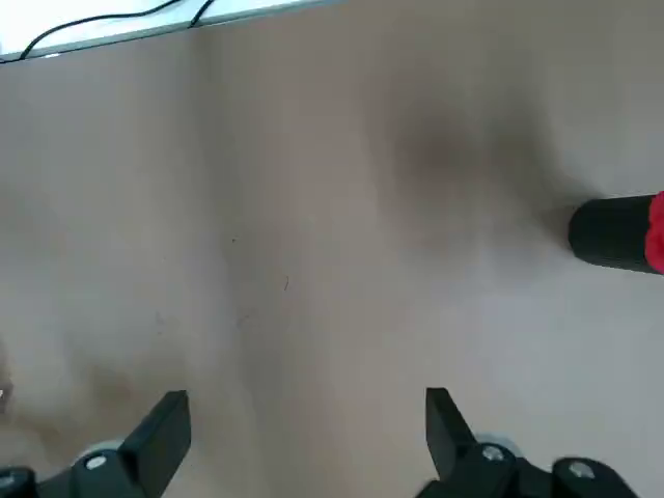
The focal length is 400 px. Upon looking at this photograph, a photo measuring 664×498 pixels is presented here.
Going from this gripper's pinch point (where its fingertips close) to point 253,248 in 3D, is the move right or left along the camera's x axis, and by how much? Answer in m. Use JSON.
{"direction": "left", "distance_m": 0.105}

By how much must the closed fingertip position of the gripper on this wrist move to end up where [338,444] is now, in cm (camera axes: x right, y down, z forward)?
(1.7, 23.3, 43.8)

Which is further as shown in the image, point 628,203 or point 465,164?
point 465,164

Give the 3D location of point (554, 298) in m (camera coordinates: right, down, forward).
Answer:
(0.323, 0.069, 0.583)

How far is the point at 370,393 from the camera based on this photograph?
59.0 centimetres

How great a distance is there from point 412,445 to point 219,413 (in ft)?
0.952

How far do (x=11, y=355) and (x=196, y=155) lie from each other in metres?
0.399

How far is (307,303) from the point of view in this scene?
1.907ft

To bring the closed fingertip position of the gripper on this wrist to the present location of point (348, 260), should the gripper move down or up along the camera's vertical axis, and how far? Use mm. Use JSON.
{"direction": "up", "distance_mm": 40}

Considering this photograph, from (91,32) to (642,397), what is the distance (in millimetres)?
960

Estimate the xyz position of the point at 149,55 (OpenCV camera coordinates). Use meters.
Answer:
(-0.257, -0.274, 0.558)

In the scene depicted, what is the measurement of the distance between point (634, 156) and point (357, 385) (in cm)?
51.8

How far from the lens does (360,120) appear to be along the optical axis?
566 mm

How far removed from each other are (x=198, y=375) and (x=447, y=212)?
1.417ft

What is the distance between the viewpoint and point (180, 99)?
562mm

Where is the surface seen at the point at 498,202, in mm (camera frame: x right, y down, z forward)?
(237, -69, 574)

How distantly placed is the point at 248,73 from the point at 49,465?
643 millimetres

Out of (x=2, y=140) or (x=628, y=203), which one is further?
(x=2, y=140)

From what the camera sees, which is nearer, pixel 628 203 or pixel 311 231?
pixel 628 203

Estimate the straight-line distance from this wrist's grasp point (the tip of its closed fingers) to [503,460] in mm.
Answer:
79

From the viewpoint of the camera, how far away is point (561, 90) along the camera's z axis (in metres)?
0.565

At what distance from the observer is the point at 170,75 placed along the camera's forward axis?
560 millimetres

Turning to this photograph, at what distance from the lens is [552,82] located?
22.21 inches

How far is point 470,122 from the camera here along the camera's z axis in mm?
567

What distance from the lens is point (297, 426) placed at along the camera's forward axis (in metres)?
0.592
